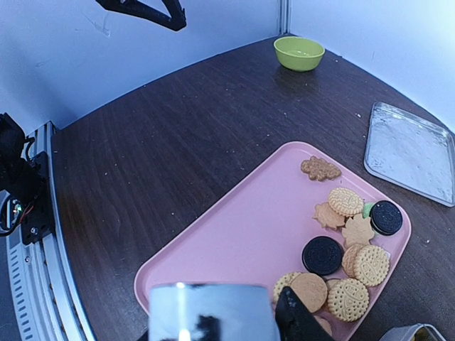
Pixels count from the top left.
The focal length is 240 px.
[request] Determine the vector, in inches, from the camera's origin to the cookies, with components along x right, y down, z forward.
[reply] (6.1, 4.2, 8.7)
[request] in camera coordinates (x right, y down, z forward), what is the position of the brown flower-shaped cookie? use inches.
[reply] (4.8, 0.0, 12.4)
